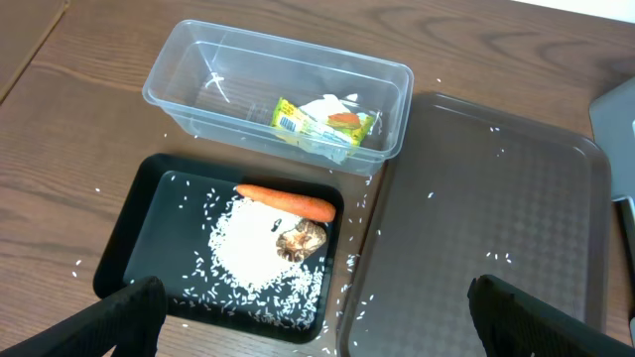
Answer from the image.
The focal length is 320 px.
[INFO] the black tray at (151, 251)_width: 0.28 metres
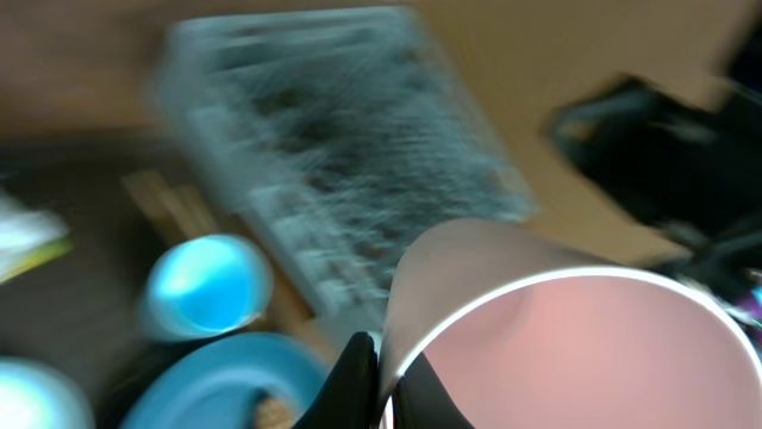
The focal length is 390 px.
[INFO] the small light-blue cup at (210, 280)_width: 0.08 metres
